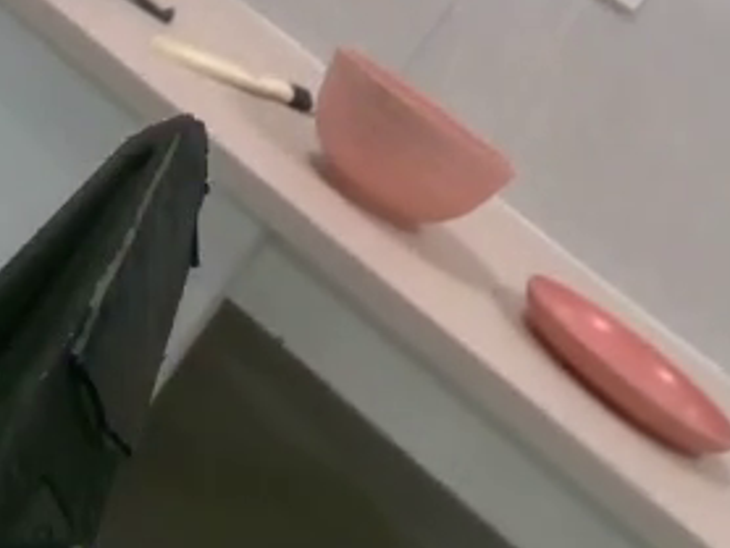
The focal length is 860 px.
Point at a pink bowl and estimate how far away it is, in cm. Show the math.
Position in the image: (410, 166)
Endpoints: (319, 97), (472, 209)
Size in the image = sqrt((472 - 319)**2 + (209 - 97)**2) = 190 px
True size ~ 12.0 cm
Depth = focal length * true size / size in the image = 860 * 12.0 / 190 = 54.3 cm
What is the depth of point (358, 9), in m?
1.07
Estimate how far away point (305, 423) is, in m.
0.46
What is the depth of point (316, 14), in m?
1.09
